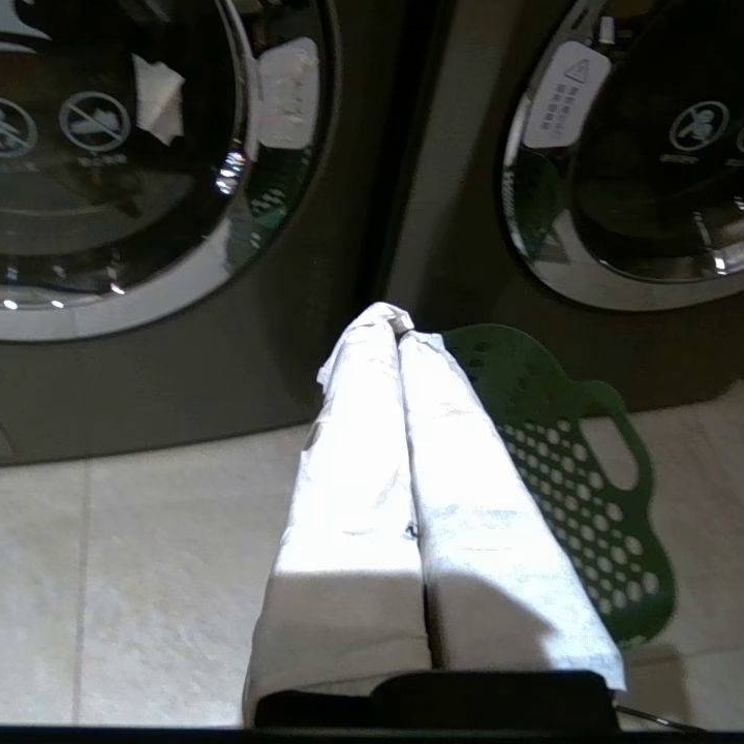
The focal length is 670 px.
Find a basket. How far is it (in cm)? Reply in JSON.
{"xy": [582, 486], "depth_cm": 76.9}
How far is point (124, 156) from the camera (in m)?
0.58
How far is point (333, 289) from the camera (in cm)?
79.6
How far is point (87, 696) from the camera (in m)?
0.82
